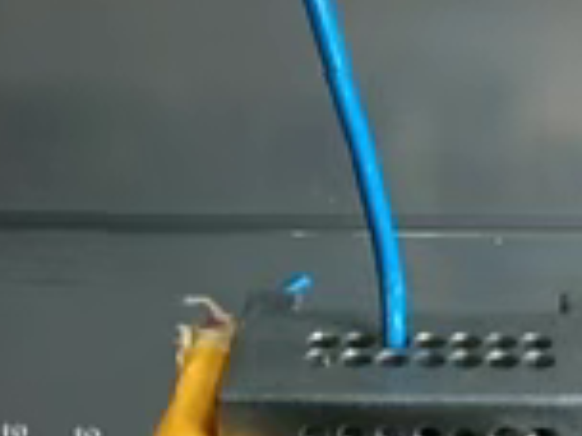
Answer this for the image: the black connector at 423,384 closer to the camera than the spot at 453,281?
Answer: yes
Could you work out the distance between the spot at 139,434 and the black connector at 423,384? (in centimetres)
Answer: It comes to 17.6 cm.
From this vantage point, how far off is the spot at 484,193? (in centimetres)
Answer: Somewhere near 24.2 cm.
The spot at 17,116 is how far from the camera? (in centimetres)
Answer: 27.9 cm, roughly.
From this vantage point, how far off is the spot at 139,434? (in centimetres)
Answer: Depth: 28.0 cm.
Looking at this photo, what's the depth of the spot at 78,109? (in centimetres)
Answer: Looks like 27.3 cm.
